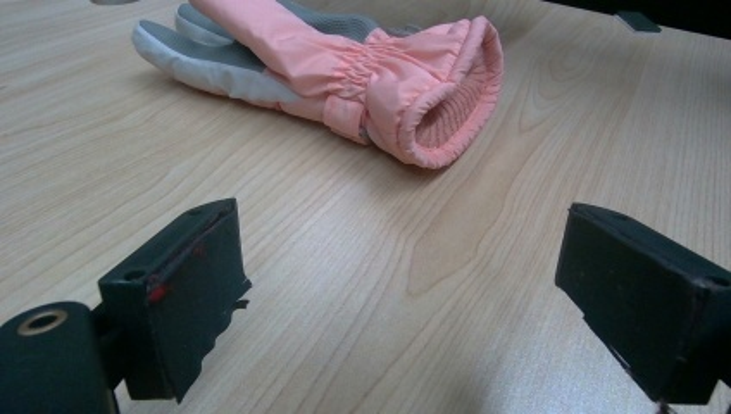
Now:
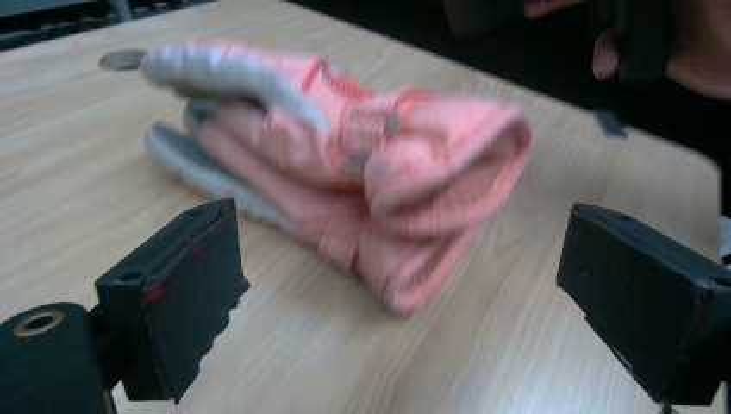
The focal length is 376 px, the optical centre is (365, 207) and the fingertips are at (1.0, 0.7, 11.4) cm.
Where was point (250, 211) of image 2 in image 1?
[251, 96]
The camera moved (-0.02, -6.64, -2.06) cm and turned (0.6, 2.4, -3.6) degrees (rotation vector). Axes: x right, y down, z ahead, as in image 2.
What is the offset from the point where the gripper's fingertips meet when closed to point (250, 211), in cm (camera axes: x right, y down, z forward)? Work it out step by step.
In image 1: (251, 96)
Lens distortion: small
Corrected for the turn = (251, 96) rotated by (-0.6, -2.4, 3.6) degrees = (241, 91)
Shift in y = 91 - 211 = -120 px
Pixels from centre = 91 - 207 = -116 px
Depth = (focal length · move down - pixels from centre · move ahead) / shift = (376 · (-6.64) - (-116) · (-2.06)) / (-120) = (-2496.64 - 238.96) / (-120) = -2735.6 / (-120) = 22.8 cm
Right of the camera = (x - centre x) · depth / focal length = (250 - 365) · 22.8 / 376 = -7.0 cm
Down from the camera = (y - centre y) · depth / focal length = (211 - 207) · 22.8 / 376 = 0.2 cm
Offset = (right, down, depth) - fingertips = (-7.0, 0.2, 22.8) - (1.0, 0.7, 11.4) = (-8.0, -0.5, 11.4) cm
Between the fingers? no
